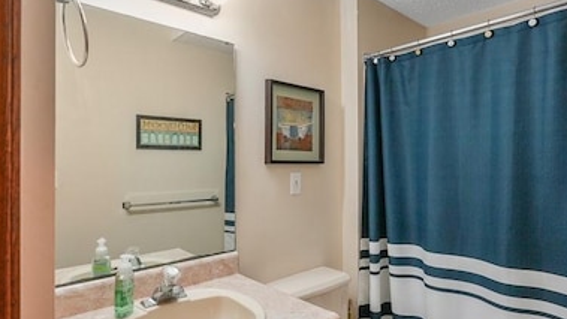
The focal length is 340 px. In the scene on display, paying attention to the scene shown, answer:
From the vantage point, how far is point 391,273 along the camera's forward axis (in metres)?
1.85

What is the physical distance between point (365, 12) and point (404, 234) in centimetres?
122

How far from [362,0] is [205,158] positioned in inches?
50.1

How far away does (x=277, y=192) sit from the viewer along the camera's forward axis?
1.60 m

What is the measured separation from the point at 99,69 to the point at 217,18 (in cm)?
54

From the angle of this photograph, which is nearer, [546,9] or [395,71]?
[546,9]

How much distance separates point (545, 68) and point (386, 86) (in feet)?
2.09

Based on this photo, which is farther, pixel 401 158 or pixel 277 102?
pixel 401 158

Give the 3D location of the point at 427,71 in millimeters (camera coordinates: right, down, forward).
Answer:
(695, -431, 1845)

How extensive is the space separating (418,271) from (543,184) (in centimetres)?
67

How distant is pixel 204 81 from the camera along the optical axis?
1.33 meters

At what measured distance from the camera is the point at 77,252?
38.4 inches

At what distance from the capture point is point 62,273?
94cm

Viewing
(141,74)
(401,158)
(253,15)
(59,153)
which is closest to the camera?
(59,153)

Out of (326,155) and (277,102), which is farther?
(326,155)

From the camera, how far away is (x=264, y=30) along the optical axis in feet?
5.14

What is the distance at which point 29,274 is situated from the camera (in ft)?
1.40

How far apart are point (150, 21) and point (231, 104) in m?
0.42

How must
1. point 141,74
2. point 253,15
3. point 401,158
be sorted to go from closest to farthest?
point 141,74 < point 253,15 < point 401,158

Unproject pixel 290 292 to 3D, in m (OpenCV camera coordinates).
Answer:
(0.02, 0.58, 1.44)

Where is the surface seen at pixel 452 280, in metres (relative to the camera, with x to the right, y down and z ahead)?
(0.79, 0.59, 1.70)

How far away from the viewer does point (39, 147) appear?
44cm

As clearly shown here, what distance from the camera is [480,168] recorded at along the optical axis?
1.67 m
